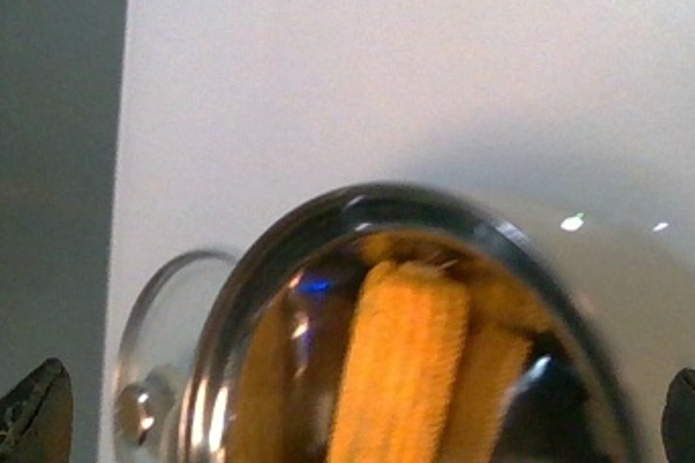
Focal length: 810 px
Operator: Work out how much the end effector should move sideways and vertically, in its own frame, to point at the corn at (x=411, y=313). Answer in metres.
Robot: Right: 0.038 m / down: 0.138 m
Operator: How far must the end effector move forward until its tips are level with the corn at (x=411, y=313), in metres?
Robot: 0.198 m
